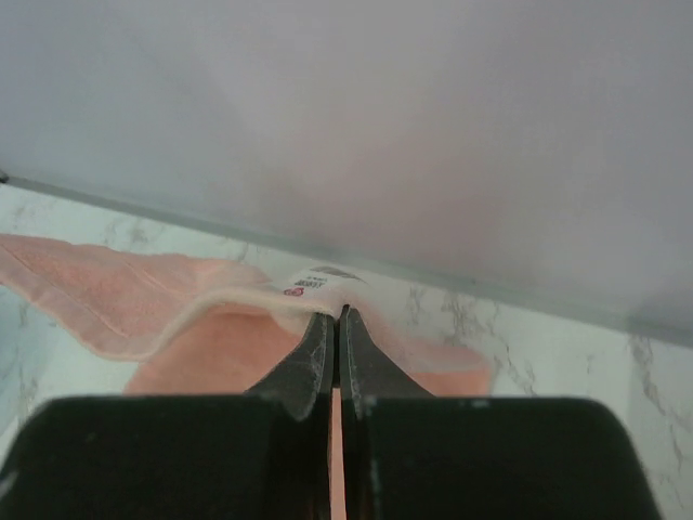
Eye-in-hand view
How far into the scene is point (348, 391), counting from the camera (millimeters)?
about 80 millimeters
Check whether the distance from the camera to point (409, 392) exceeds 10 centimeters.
nope
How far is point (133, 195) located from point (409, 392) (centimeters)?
about 59.7 centimeters
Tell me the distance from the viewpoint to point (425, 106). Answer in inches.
about 11.3 inches
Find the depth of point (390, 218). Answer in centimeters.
about 41.0 centimeters
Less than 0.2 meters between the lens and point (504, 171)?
nope
